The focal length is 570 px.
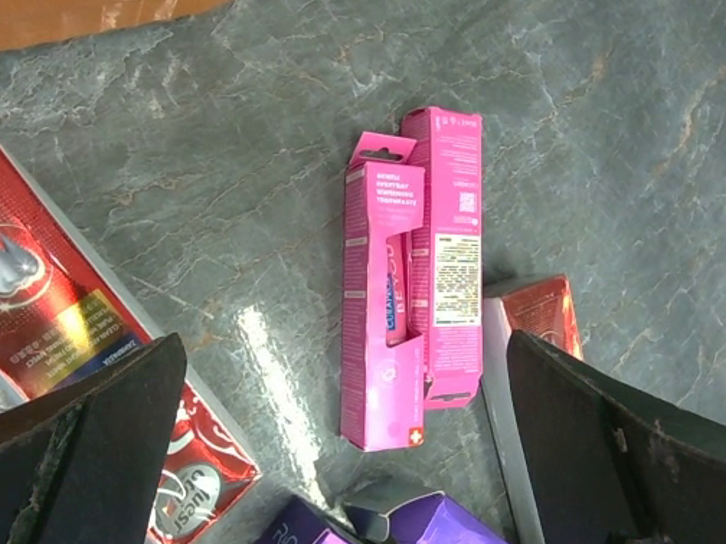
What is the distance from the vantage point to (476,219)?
34.2 centimetres

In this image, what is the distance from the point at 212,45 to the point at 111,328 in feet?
0.536

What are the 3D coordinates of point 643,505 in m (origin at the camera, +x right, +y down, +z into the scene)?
(0.040, 0.034, 0.081)

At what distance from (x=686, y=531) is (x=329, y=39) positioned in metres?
0.323

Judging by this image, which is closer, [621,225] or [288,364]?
[288,364]

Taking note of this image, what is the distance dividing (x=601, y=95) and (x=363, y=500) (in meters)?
0.347

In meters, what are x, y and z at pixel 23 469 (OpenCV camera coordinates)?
(-0.047, 0.027, 0.076)

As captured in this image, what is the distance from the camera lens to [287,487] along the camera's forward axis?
1.040ft

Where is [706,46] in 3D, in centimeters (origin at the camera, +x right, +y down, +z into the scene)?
(30.5, -20.0, 50.5)

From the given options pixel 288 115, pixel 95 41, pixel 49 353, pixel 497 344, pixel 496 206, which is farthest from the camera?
pixel 496 206

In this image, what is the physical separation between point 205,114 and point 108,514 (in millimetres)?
242

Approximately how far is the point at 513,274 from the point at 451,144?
0.364 ft

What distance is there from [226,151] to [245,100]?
32 mm

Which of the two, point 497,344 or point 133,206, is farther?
point 497,344

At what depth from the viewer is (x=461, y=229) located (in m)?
0.337

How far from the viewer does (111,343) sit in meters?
0.244

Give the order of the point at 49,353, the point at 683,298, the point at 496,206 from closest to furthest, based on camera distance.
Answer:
the point at 49,353
the point at 496,206
the point at 683,298

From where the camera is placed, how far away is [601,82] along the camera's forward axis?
17.39 inches

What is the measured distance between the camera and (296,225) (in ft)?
1.064

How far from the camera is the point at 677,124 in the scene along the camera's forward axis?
0.482 m

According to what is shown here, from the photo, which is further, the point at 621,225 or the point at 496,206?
the point at 621,225

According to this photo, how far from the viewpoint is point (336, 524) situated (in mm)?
313

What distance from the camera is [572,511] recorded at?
107 millimetres
